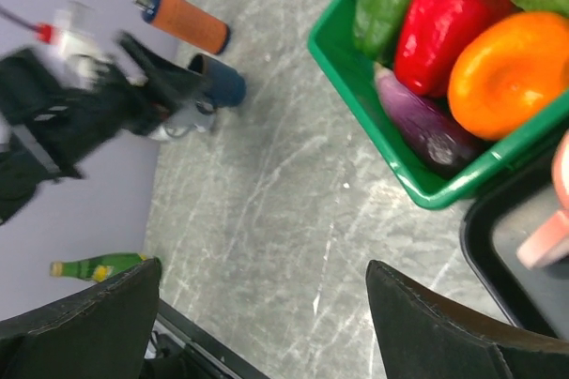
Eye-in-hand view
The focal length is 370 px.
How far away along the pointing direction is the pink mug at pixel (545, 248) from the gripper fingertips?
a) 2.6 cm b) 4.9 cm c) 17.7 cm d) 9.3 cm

b) 4.9 cm

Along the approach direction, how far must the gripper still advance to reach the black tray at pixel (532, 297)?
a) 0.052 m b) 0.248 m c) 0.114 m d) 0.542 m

a) 0.052 m

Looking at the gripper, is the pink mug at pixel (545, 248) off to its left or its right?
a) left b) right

b) right

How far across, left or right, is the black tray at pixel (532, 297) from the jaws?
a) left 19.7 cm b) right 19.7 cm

b) right 19.7 cm

